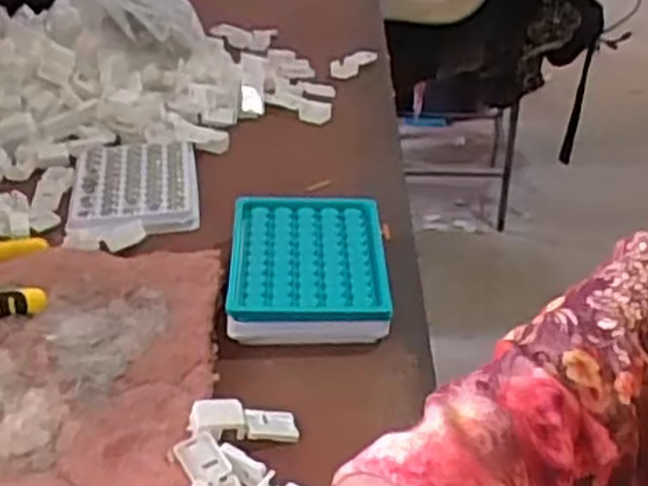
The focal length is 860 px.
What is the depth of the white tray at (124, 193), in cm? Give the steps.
Edges: (71, 193), (198, 193)
Real size: about 9.7 cm
Apparent size = 198 - 71 = 127 px
Distance = focal length * real size / apparent size = 860 * 9.7 / 127 = 65.7 cm
